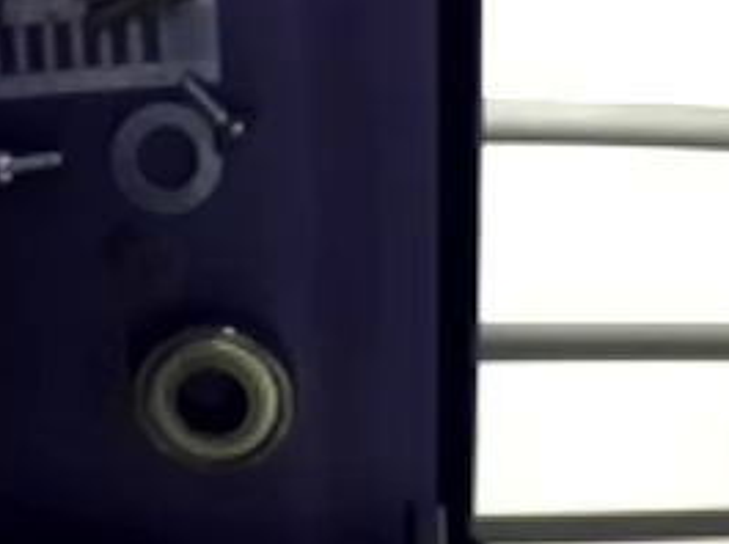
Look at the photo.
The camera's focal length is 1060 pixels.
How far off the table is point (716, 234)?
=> 0in.
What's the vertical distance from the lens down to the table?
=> 9in.
